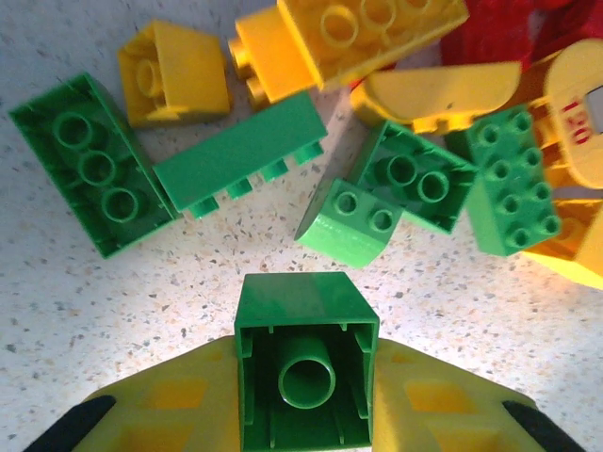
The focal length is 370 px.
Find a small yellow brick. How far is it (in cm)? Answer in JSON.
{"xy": [175, 84], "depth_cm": 13.3}
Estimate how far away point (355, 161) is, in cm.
17.1
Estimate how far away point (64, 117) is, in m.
0.134
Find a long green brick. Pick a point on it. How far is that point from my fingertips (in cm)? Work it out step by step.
Where the fingertips would meet: pixel (306, 360), depth ≈ 9.3 cm
Long green brick: pixel (240, 159), depth ≈ 13.5 cm
Ahead = object depth - fingertip depth = 13.5 - 9.3 = 4.2 cm
Right of the fingertips ≈ -2.4 cm
Down from the fingertips ≈ -5.8 cm
Distance = sqrt(ahead^2 + right^2 + down^2) = sqrt(4.2^2 + (-2.4)^2 + (-5.8)^2) = 7.6 cm
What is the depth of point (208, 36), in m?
0.145
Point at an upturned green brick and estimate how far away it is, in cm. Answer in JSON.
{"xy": [409, 179], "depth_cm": 15.5}
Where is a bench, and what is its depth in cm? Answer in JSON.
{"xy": [76, 310], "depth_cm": 16.0}
